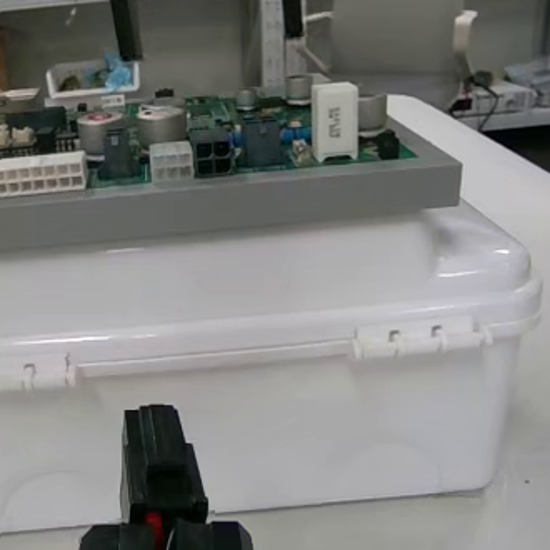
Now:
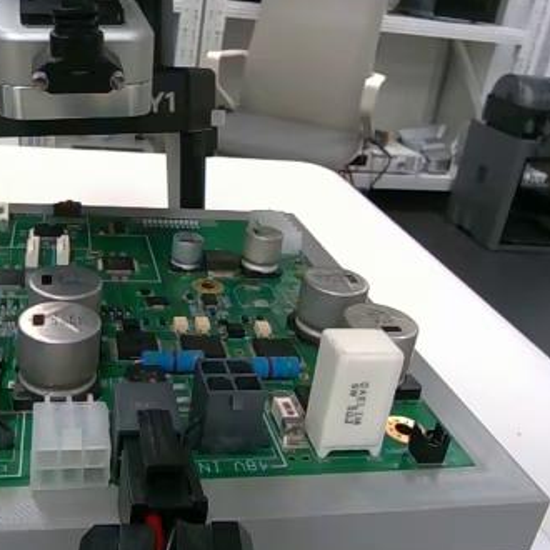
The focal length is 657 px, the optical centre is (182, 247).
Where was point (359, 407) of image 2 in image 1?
[336, 125]
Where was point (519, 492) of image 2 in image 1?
[442, 163]
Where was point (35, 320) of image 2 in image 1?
[146, 113]
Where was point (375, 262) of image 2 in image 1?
hidden
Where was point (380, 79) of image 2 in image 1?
[472, 15]
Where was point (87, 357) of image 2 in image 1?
[179, 132]
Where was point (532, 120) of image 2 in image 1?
out of view
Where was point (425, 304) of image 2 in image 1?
[498, 187]
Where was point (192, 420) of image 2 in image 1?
[243, 152]
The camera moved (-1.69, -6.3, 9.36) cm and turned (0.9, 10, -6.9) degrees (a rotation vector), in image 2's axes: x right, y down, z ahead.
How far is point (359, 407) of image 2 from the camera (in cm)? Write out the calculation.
Same point in image 1: (336, 125)
Lens distortion: small
Without the rotation = (336, 125) rotated by (-0.9, -10, 6.9) degrees = (231, 151)
Parallax in y = 151 - 407 = -256 px
Pixels from centre = 151 - 247 = -96 px
Depth = (focal length · move down - pixels from centre · move ahead) / parallax = (657 · (-6.3) - (-96) · 9.36) / (-256) = (-4139.1 - (-898.56)) / (-256) = -3240.54 / (-256) = 12.7 cm
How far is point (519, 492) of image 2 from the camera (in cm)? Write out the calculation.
Same point in image 1: (442, 163)
Lens distortion: small
Without the rotation = (442, 163) rotated by (-0.9, -10, 6.9) degrees = (324, 201)
Parallax in y = 201 - 492 = -291 px
Pixels from centre = 201 - 247 = -46 px
Depth = (focal length · move down - pixels from centre · move ahead) / parallax = (657 · (-6.3) - (-46) · 9.36) / (-291) = (-4139.1 - (-430.56)) / (-291) = -3708.54 / (-291) = 12.7 cm
